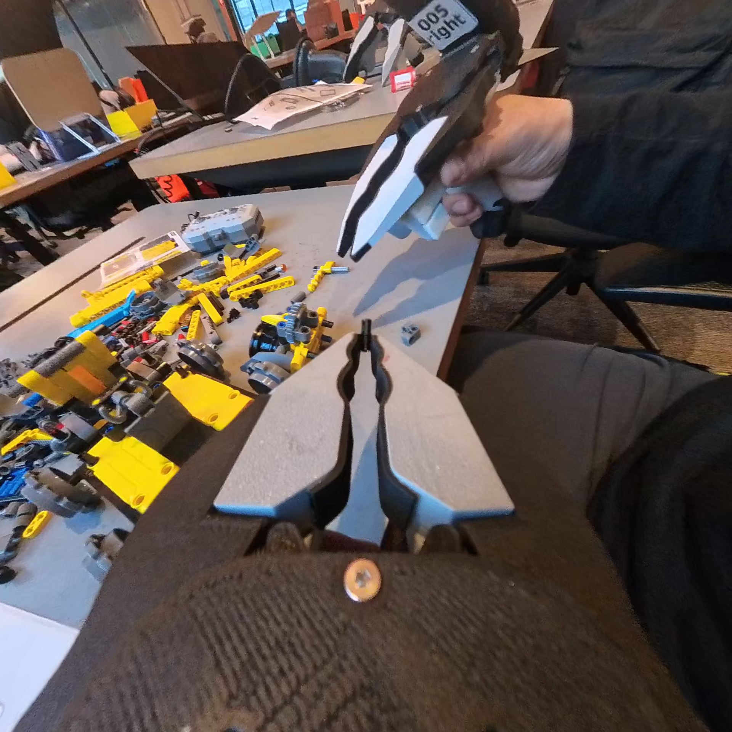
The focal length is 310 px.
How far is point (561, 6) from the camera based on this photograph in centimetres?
75.9

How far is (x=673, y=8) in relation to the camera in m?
0.529

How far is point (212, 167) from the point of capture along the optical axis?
577mm

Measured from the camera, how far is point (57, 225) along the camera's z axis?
2004 mm

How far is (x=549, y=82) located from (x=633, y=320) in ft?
2.107

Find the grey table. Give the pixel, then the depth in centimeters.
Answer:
(416, 285), 27.8 centimeters

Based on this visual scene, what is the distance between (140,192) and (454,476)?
2.736 meters

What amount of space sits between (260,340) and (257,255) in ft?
0.696

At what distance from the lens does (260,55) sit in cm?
318.5

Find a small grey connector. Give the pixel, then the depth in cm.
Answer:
(410,333), 22.9 cm

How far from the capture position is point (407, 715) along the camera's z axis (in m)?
0.038

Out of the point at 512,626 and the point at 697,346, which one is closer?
the point at 512,626

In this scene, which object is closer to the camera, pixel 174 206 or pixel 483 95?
pixel 483 95

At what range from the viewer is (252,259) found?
37.6 cm

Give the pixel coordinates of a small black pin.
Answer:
(366,328)

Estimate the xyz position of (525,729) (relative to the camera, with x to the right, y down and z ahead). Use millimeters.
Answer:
(19, 44, 37)

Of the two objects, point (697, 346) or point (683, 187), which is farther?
point (697, 346)

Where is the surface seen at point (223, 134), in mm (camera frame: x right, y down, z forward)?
(-287, -469, 621)

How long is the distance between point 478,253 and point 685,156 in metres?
0.146

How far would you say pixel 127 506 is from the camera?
0.162 meters
